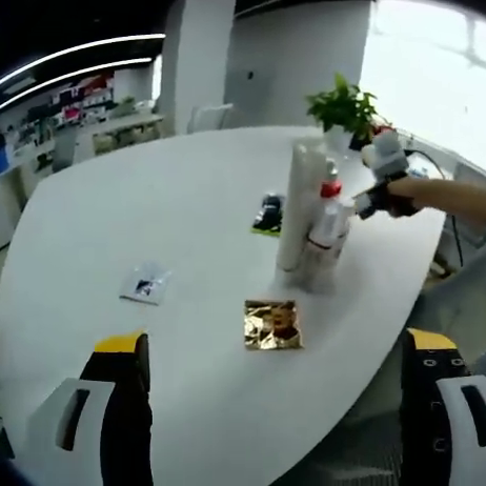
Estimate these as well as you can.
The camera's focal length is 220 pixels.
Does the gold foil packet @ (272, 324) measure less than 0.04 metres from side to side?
no
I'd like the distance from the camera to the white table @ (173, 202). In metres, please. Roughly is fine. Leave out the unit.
0.44
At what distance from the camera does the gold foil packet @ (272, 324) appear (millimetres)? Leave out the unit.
241
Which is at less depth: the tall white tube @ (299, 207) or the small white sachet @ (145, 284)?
tall white tube
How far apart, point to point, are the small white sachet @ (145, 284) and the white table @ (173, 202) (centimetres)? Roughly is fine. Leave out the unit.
23
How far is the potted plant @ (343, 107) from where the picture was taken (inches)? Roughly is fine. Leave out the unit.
33
